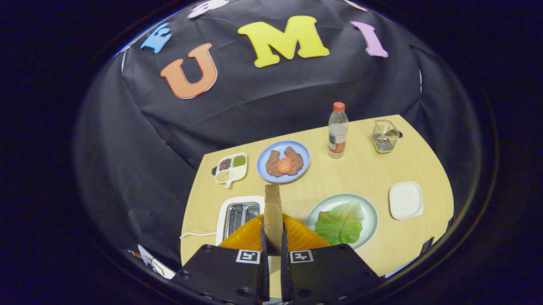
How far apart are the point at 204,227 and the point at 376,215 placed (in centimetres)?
55.9

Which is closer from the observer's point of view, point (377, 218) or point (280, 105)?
point (377, 218)

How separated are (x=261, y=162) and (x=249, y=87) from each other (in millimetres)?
408

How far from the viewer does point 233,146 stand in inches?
31.71

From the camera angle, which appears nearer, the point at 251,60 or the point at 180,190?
the point at 251,60

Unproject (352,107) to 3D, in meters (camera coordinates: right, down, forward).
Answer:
(0.439, -0.309, 0.643)

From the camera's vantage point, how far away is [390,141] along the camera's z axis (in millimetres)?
376

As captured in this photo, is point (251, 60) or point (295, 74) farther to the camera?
point (295, 74)

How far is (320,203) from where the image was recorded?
33.9 centimetres

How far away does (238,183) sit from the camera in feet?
1.669

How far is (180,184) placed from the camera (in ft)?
2.423

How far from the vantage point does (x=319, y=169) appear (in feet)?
1.523

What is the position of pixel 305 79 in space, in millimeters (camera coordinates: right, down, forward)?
(142, -411, 540)

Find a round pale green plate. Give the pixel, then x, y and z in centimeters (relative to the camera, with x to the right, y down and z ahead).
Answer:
(372, 216), at (26.8, 19.6, 26.6)

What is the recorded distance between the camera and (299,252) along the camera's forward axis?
6.2 cm

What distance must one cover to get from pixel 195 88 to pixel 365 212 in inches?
35.30

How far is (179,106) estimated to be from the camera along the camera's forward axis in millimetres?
560

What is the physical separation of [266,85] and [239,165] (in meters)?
0.438
